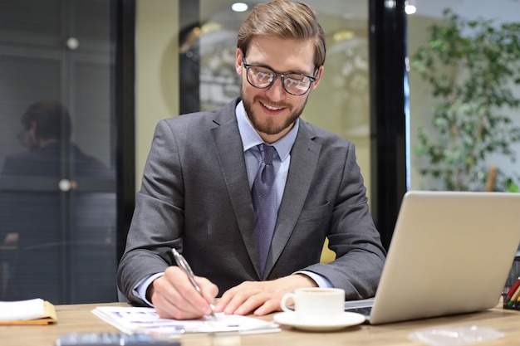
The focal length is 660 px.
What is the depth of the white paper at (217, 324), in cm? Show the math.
Edge pixels: (101, 319), (278, 326)
Real size ≈ 32.7 cm
Size in pixels = √((278 − 101)² + (326 − 319)²) = 177 px
Depth = focal length × real size ÷ size in pixels = 660 × 32.7 ÷ 177 = 121.9 cm
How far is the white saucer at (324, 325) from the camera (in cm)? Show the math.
Edge pixels: (273, 321), (365, 321)
Real size ≈ 16.5 cm
Size in pixels = 365 − 273 = 92 px
Depth = focal length × real size ÷ size in pixels = 660 × 16.5 ÷ 92 = 118.4 cm
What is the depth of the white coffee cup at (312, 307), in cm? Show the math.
Edge pixels: (280, 304), (344, 304)
Real size ≈ 11.6 cm
Size in pixels = 344 − 280 = 64 px
Depth = focal length × real size ÷ size in pixels = 660 × 11.6 ÷ 64 = 119.6 cm
